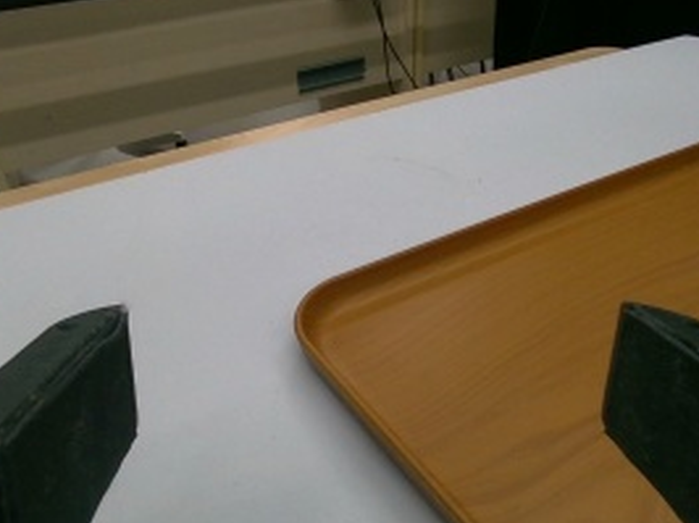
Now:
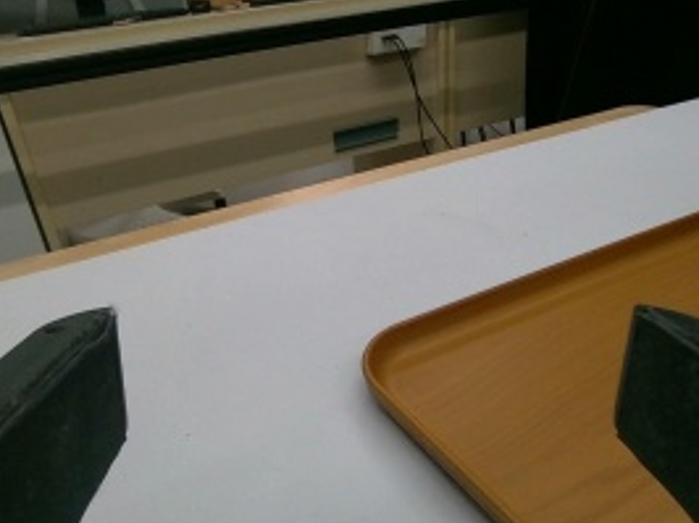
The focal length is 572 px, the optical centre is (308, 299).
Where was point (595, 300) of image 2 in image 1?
[544, 252]
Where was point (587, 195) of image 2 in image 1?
[545, 140]
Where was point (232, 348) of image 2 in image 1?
[162, 303]
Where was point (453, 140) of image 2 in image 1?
[420, 81]
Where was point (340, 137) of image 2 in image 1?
[304, 77]
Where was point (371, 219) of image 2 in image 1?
[321, 163]
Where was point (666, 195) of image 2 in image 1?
[625, 141]
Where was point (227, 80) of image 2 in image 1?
[183, 12]
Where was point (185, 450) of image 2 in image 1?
hidden
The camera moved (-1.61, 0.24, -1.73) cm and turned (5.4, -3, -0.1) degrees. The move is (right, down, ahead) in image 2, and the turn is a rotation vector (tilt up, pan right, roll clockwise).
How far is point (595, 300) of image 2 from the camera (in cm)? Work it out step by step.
Same point in image 1: (544, 252)
Lens distortion: small
With the camera's turn undone = (544, 252) rotated by (-5.4, 3, 0.1) degrees = (579, 306)
Parallax in x = 579 − 595 = -16 px
Pixels from centre = 579 − 308 = 271 px
Depth = (focal length × move right − pixels from centre × move ahead) ÷ parallax = (572 × (-1.61) − 271 × (-1.73)) ÷ (-16) = (-920.92 − (-468.83)) ÷ (-16) = -452.09 ÷ (-16) = 28.3 cm
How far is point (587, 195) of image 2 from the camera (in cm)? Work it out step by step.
Same point in image 1: (545, 140)
Lens distortion: small
With the camera's turn undone = (545, 140) rotated by (-5.4, 3, 0.1) degrees = (576, 194)
Parallax in x = 576 − 587 = -11 px
Pixels from centre = 576 − 308 = 268 px
Depth = (focal length × move right − pixels from centre × move ahead) ÷ parallax = (572 × (-1.61) − 268 × (-1.73)) ÷ (-11) = (-920.92 − (-463.64)) ÷ (-11) = -457.28 ÷ (-11) = 41.6 cm
